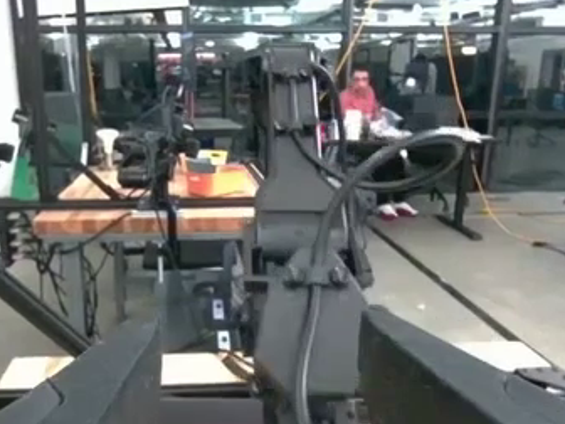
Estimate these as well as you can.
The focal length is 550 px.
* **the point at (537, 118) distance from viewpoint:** 5.2 metres.
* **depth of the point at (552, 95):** 5.1 metres.
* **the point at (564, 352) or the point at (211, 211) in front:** The point at (211, 211).
